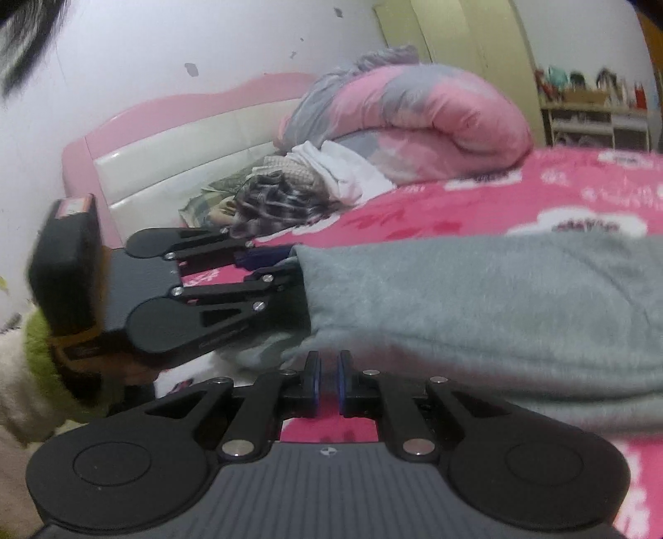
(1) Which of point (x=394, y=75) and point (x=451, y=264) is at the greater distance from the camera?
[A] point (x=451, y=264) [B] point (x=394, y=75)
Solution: B
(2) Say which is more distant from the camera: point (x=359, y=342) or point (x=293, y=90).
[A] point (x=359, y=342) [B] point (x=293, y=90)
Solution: B
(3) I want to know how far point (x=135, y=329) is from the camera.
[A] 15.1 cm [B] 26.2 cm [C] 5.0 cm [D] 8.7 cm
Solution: A
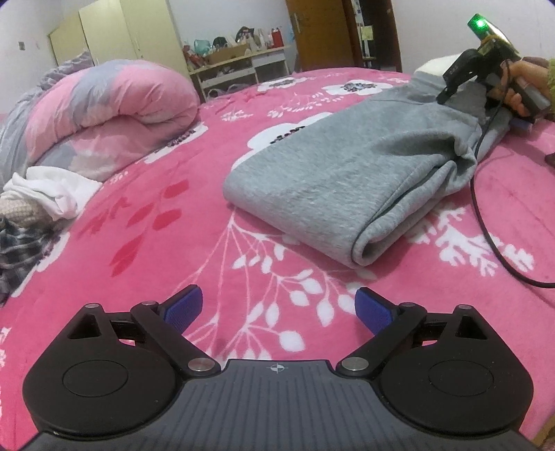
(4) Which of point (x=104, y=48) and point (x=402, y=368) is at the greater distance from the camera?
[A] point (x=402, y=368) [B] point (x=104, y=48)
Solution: B
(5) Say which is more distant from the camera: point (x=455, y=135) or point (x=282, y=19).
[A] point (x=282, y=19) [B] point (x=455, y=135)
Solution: A
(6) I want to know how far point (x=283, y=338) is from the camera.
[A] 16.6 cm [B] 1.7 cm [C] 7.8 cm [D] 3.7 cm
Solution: A
